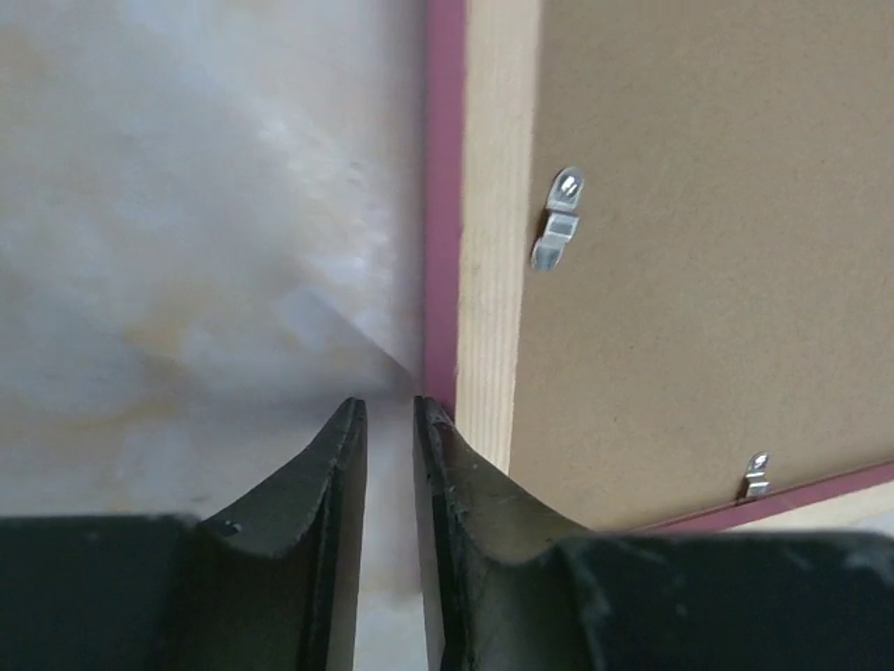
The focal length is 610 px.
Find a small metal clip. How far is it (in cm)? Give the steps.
Location: (566, 185)
Opposite edges: (546, 269), (575, 168)
Apparent span = √((575 - 546)² + (269 - 168)²) = 105 px
Real span ≈ 2.5 cm
Distance = focal length × real span / apparent span = 610 × 2.5 / 105 = 14.5 cm
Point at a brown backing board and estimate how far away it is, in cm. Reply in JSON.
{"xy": [748, 320], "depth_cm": 18.0}
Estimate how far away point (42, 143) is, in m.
0.109
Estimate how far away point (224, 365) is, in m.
0.136
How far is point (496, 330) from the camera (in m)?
0.150
